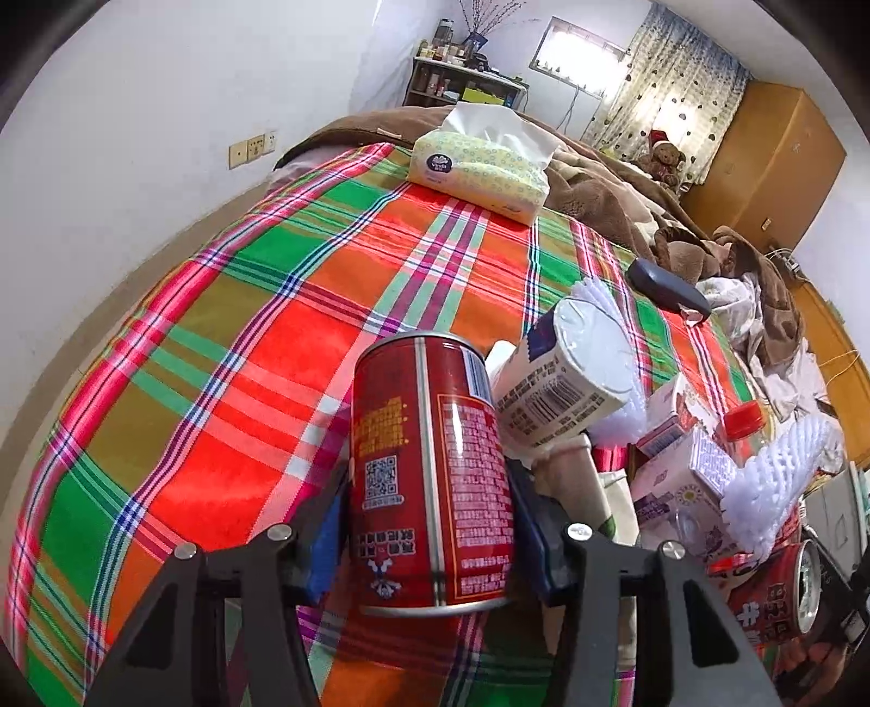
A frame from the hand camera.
Looking at the red can at x=430, y=494, how wide is it?
1) 17 centimeters
2) 2 centimeters
3) 4 centimeters
4) 9 centimeters
3
What's the camera depth reading for the red can at x=430, y=494?
1) 8 centimeters
2) 13 centimeters
1
From the camera, how far is the plaid cloth?
1) 12 centimeters
2) 19 centimeters
3) 33 centimeters
1
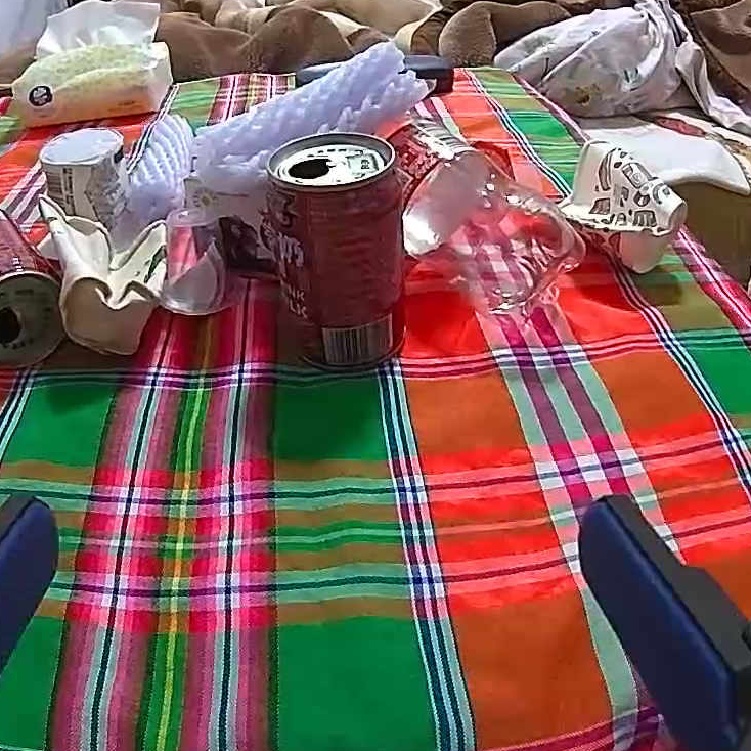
What's the camera depth reading for the red can at x=337, y=194?
1) 11 centimeters
2) 21 centimeters
2
From the camera, how far is the plaid cloth?
1) 29 centimeters
2) 16 centimeters
2
